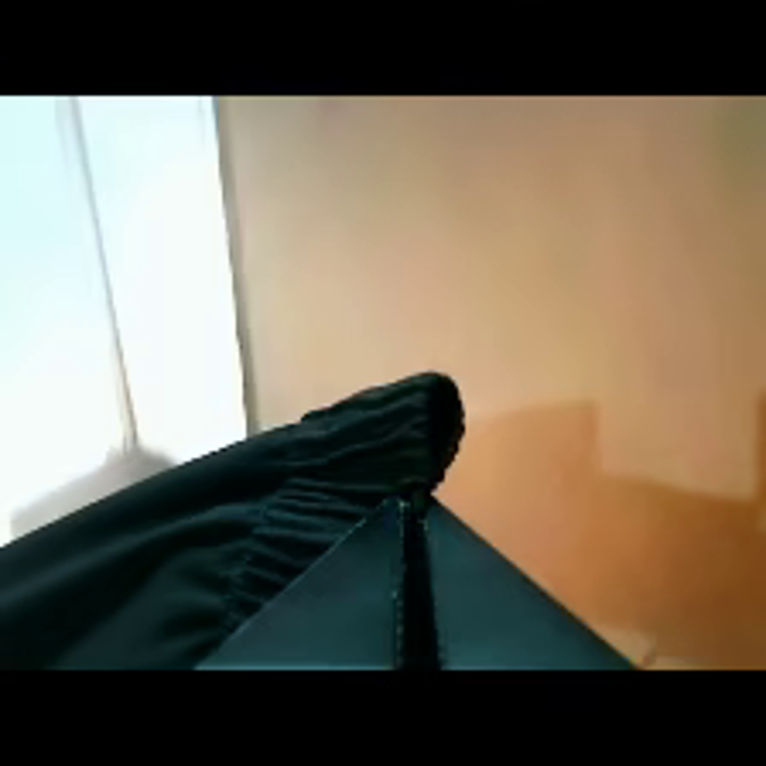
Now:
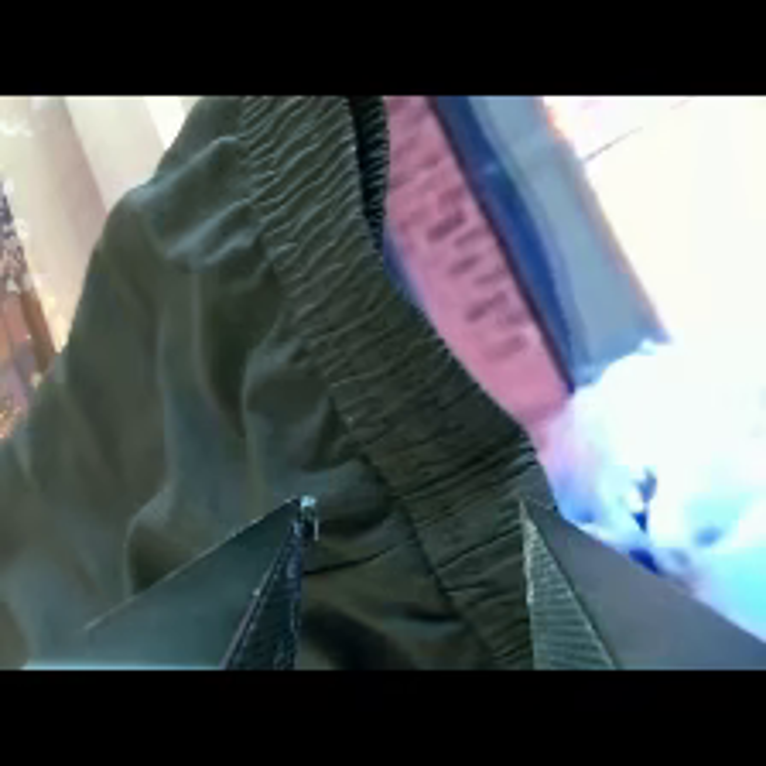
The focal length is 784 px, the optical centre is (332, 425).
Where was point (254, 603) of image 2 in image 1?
on the gripper
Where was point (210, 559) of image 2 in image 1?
on the gripper
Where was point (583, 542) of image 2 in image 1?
on the gripper
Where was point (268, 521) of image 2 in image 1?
on the gripper
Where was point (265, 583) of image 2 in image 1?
on the gripper
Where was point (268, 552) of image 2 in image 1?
on the gripper
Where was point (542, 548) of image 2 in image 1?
on the gripper
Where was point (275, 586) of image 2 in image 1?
on the gripper
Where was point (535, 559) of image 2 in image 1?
on the gripper
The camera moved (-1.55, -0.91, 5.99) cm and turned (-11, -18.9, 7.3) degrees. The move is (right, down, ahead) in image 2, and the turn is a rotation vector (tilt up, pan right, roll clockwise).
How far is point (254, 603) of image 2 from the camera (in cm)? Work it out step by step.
In image 1: it moves with the camera, so can't triangulate
Estimated depth: about 12.2 cm
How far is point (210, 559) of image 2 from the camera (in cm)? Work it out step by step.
In image 1: it moves with the camera, so can't triangulate
Estimated depth: about 13.0 cm
